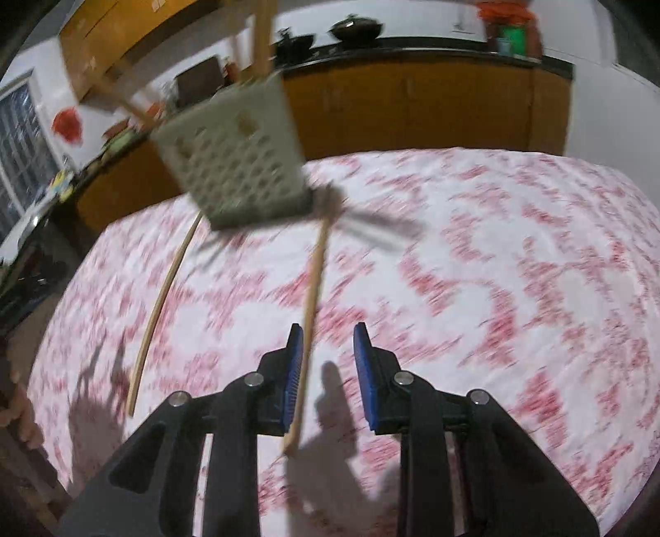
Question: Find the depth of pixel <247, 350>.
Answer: 16.9 centimeters

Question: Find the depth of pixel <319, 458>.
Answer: 11.2 centimeters

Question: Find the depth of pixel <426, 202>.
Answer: 23.9 centimeters

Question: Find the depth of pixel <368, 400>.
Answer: 7.8 centimeters

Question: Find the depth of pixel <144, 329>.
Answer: 20.3 centimeters

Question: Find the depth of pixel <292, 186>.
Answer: 23.9 centimeters

